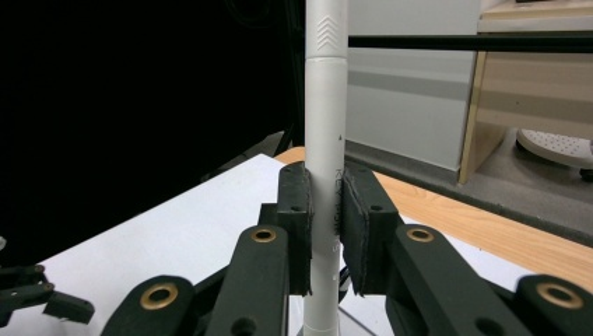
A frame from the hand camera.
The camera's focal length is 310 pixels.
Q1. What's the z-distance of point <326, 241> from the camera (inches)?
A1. About 3.8 inches.

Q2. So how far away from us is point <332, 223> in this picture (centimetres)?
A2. It's roughly 9.7 centimetres from the lens.

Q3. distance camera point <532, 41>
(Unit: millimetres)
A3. Somewhere near 775 millimetres.

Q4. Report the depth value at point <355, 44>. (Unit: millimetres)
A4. The depth is 1138 millimetres.

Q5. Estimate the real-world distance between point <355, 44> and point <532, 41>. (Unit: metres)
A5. Roughly 0.545 metres in a straight line.

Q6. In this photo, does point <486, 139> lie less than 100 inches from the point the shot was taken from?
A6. yes

